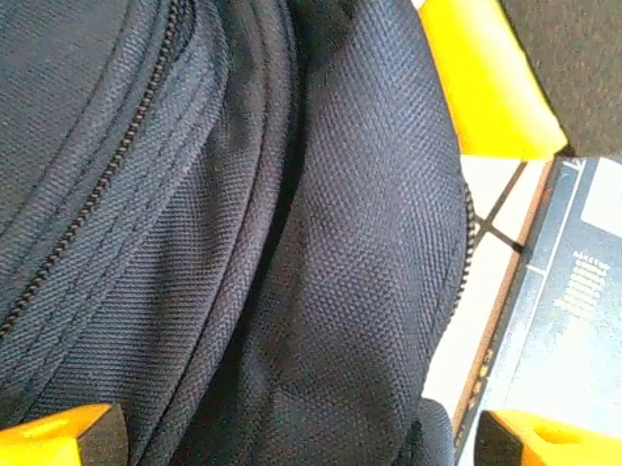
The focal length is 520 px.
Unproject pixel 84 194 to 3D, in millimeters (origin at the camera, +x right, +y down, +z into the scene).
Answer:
(-39, -7, 89)

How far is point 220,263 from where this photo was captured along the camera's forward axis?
0.094 metres

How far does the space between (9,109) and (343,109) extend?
0.059 metres

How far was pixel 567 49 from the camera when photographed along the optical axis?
73 mm

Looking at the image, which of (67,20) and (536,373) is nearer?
(67,20)

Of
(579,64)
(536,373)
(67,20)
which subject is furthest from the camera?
(536,373)

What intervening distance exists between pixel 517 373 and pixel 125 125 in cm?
19.1

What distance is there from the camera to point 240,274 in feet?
0.309

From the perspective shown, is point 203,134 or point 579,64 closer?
point 579,64

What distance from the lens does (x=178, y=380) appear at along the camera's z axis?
0.094 m

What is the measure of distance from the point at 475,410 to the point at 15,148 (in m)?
0.192

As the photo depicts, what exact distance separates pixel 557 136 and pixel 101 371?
0.292 ft

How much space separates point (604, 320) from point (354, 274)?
189 millimetres

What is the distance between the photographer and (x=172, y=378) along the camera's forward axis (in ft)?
0.308

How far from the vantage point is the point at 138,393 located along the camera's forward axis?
3.77 inches

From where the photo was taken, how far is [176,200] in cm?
10.1

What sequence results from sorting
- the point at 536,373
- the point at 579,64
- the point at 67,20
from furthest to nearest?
the point at 536,373 > the point at 67,20 > the point at 579,64

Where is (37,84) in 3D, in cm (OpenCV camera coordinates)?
(-4.9, -2.6, 9.0)

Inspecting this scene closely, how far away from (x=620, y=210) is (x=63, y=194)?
0.769 ft

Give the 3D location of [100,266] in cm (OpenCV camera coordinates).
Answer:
(-3.9, 0.6, 9.4)

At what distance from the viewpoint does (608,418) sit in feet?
0.722

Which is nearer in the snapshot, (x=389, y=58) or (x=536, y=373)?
(x=389, y=58)

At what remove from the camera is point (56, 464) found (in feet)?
0.224
